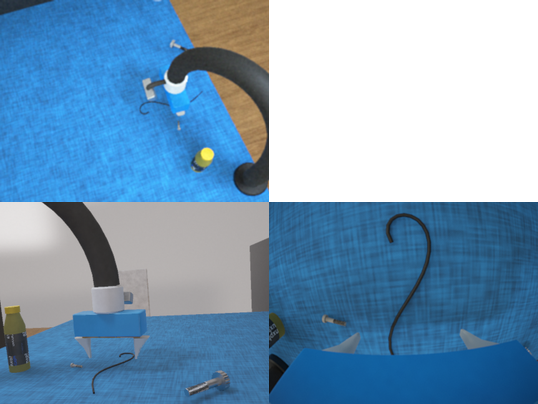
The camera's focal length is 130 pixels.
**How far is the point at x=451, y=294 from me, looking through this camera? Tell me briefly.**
About 0.127 metres from the camera.

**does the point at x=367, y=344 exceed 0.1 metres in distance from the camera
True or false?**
true

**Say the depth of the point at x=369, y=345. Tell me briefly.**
Around 0.151 metres.

